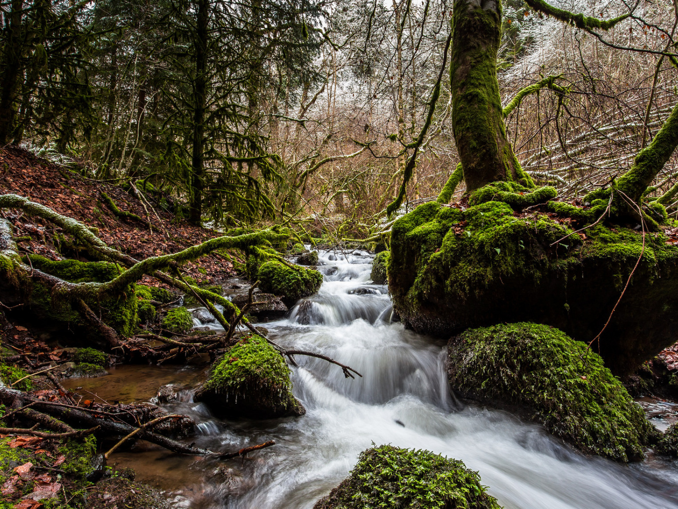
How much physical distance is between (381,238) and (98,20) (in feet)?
32.5

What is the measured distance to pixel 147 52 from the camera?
7.10 metres

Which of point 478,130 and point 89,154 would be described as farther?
point 89,154

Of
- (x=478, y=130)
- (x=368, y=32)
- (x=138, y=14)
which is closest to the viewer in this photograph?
(x=368, y=32)

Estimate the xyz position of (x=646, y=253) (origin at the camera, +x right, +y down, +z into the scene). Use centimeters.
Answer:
(300, -1, 319)

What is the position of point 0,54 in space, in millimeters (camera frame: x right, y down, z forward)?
(-5998, -3528, 5699)

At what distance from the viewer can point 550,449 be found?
3019mm

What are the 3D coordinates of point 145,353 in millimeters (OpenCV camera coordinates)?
(-2315, 1186, 3867)

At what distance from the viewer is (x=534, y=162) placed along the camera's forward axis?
739cm

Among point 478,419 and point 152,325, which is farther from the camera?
point 152,325

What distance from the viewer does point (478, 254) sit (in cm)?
365

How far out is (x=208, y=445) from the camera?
277 cm

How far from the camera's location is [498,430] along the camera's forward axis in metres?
3.32

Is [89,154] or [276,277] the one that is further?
[89,154]

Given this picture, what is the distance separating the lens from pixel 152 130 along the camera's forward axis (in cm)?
939

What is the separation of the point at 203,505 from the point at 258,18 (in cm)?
886

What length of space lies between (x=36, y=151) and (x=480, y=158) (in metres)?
9.64

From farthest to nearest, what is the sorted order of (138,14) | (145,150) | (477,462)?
(145,150), (138,14), (477,462)

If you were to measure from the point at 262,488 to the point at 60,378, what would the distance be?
2.22m

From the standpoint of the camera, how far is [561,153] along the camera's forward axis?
24.1ft

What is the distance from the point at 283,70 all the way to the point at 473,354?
11.0m

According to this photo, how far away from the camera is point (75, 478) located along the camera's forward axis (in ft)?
6.03

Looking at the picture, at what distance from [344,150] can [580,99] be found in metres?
12.2
